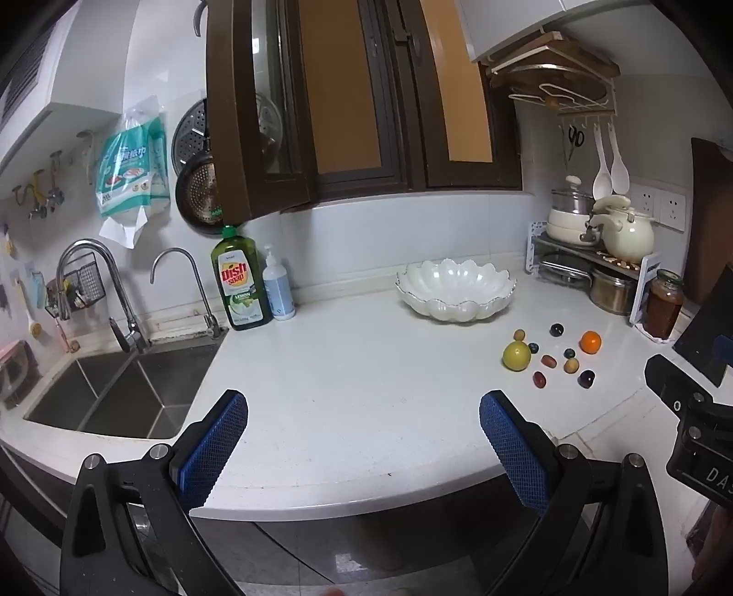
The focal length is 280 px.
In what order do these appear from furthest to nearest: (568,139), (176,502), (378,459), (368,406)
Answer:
1. (568,139)
2. (368,406)
3. (378,459)
4. (176,502)

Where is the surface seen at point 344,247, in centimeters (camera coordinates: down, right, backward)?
(-16.7, -5.0, -72.9)

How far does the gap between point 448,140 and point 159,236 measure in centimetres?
88.1

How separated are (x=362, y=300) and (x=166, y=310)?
594 mm

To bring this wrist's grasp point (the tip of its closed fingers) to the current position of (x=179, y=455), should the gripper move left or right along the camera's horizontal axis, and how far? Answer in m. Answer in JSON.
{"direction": "left", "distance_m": 0.056}

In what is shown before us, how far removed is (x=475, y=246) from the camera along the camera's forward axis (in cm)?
77.9

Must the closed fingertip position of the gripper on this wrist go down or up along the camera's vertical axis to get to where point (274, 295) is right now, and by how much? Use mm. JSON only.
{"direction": "up", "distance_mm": 74}

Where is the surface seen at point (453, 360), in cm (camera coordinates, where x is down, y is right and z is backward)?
(8.5, 15.6, -46.5)

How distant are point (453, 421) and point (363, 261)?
0.511m

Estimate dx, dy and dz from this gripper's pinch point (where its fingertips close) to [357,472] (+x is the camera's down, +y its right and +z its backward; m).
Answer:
(0.153, -0.007, -0.161)

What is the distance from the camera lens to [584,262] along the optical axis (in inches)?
25.94

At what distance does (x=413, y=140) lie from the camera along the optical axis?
68.5 centimetres

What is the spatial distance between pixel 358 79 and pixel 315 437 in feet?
3.069

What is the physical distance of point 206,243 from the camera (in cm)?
65.3

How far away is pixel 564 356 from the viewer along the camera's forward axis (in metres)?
0.413

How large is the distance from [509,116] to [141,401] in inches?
56.95

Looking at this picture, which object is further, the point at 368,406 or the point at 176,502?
the point at 368,406

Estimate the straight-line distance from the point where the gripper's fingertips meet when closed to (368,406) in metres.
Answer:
0.280

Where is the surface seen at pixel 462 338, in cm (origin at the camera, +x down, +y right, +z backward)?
(5.2, 19.3, -52.1)

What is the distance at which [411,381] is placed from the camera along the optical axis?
0.432 m

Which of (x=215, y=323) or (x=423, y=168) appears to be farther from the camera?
(x=423, y=168)

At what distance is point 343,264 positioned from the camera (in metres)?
0.748

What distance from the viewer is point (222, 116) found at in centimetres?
32.5

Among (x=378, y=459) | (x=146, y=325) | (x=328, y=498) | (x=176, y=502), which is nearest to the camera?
(x=176, y=502)

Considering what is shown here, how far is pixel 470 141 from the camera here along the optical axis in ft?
2.345

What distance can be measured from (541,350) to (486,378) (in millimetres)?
143

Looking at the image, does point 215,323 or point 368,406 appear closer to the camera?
point 368,406
